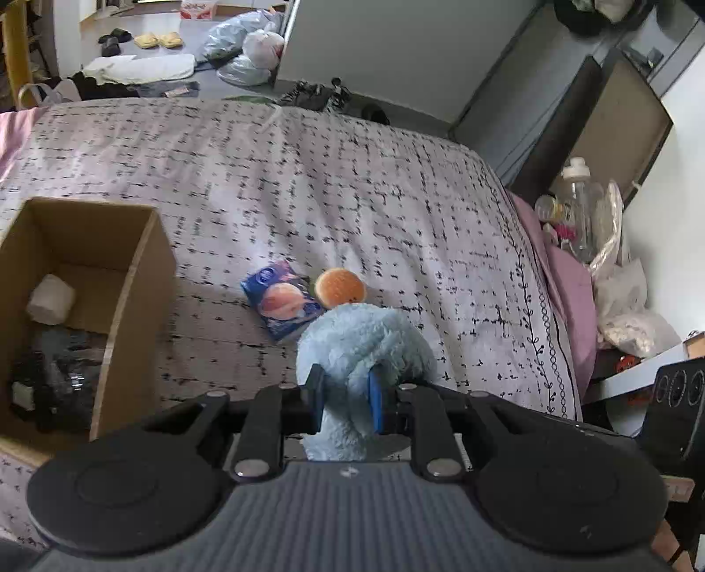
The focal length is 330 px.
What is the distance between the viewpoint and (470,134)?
137.4 centimetres

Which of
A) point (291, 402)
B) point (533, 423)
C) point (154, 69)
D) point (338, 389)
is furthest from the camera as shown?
point (154, 69)

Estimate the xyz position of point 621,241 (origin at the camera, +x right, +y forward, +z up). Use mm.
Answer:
(590, 517, 113)

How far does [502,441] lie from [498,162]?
4.590 ft

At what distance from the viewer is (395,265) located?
38.3 centimetres

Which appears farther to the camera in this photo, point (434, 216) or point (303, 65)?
point (303, 65)

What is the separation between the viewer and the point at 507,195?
562 mm

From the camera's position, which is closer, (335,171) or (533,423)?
(533,423)

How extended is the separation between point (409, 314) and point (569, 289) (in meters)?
0.349

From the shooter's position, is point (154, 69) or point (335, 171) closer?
point (335, 171)

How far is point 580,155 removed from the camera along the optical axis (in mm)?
532

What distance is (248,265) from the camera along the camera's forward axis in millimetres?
326

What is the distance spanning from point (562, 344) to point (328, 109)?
3.863 feet

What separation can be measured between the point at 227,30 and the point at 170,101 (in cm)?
115.9

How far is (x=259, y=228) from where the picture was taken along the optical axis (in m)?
0.342

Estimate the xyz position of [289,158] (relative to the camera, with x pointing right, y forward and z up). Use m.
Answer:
(-0.079, 0.410, 0.183)

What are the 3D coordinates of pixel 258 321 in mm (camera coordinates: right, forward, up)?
(-82, 292, -25)

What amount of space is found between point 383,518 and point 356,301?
10.64 inches

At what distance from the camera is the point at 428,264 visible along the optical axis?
0.406 meters

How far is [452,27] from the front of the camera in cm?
99.3

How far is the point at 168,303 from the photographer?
27.1 cm

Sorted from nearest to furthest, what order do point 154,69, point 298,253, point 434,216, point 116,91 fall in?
1. point 298,253
2. point 434,216
3. point 116,91
4. point 154,69

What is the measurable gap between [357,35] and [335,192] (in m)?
1.124
